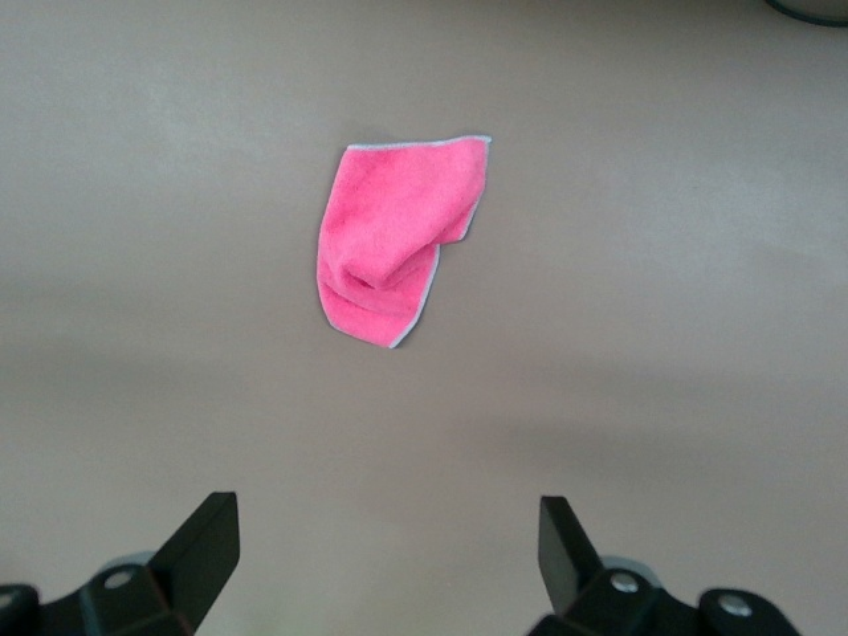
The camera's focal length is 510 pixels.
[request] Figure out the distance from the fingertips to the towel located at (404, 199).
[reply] ~420mm
